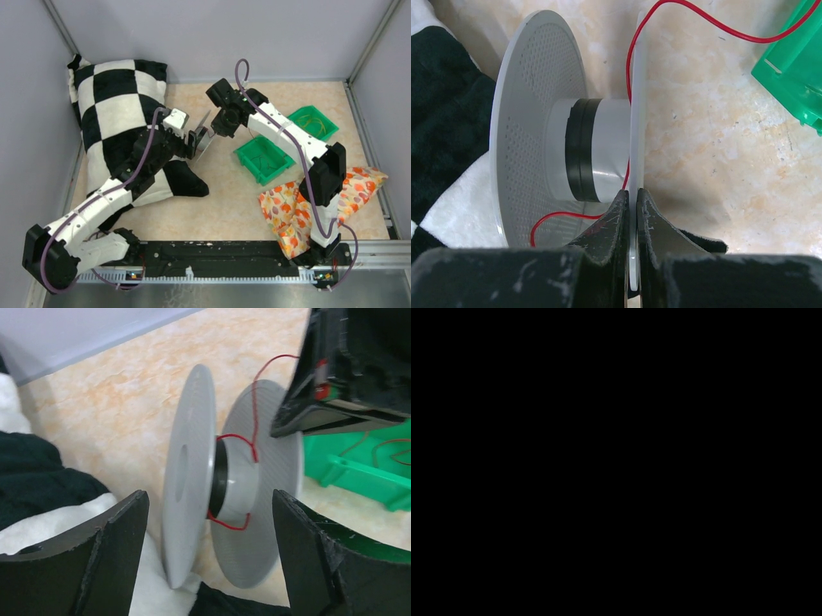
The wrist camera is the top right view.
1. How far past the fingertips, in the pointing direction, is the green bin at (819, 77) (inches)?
5.0 inches or so.
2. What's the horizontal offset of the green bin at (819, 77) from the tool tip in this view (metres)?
About 0.160 metres right.
